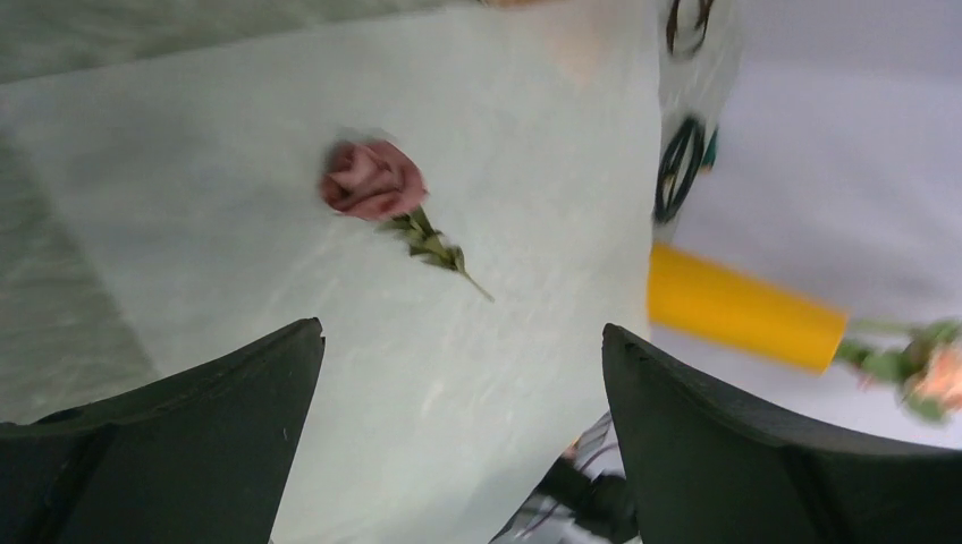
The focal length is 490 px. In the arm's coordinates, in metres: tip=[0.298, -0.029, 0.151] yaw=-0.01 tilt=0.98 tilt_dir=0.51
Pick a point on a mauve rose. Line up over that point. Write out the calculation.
Mauve rose: pixel (372, 184)
Going straight down, the gripper lands at: (226, 226)
Gap right in the image ~ 0.062 m
Gap up in the image ~ 0.013 m
Image right, in the arm's axes = (cos(yaw), sin(yaw)) = (cos(-0.01), sin(-0.01)) = (1.000, -0.010)
Image up, in the arm's axes = (-sin(yaw), cos(yaw)) = (0.010, 1.000)
Move = gap right * image right + gap up * image up = 0.062 * (1.000, -0.010) + 0.013 * (0.010, 1.000) = (0.062, 0.012) m
Goal = tip + move = (0.298, -0.029) + (0.062, 0.012) = (0.360, -0.017) m
Distance to move = sqrt(0.062**2 + 0.012**2) = 0.063 m
Lined up before the move (within 0.02 m)? 0.063 >= 0.02, so no
